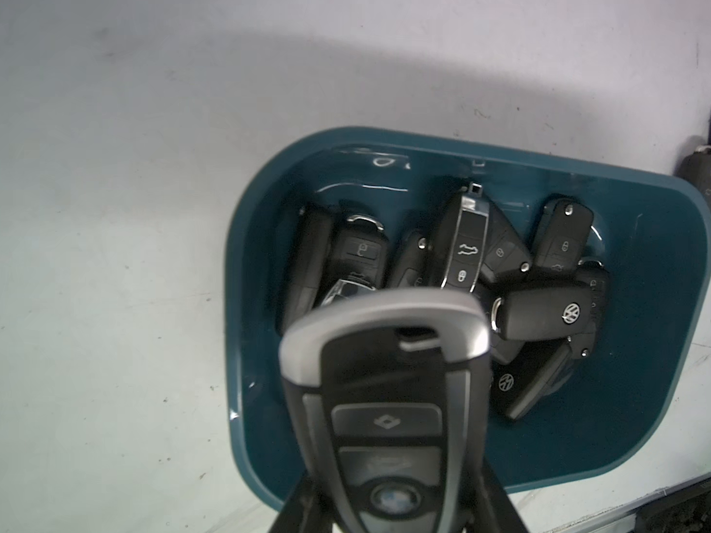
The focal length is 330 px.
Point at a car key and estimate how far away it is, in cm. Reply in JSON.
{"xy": [401, 434], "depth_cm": 6.3}
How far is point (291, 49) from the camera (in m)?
0.154
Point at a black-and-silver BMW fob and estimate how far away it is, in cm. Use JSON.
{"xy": [459, 235], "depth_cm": 16.2}
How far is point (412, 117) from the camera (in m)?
0.177
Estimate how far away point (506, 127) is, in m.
0.193
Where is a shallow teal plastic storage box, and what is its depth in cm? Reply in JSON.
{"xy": [392, 175], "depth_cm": 17.3}
